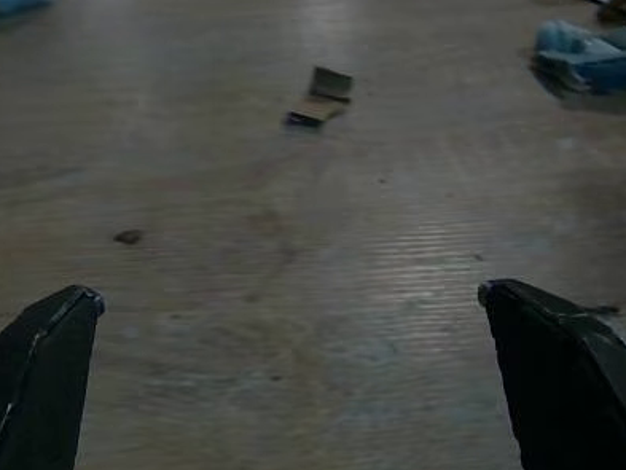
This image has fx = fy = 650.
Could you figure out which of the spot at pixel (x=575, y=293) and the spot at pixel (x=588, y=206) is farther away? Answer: the spot at pixel (x=588, y=206)
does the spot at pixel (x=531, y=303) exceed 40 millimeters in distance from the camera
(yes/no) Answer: yes
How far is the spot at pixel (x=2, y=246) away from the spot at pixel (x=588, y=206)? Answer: 240 millimeters
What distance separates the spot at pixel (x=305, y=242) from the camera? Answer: 262 millimeters
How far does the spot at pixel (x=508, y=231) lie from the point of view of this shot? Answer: 266 millimeters
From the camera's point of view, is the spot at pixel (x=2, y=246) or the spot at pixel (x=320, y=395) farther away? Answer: the spot at pixel (x=2, y=246)
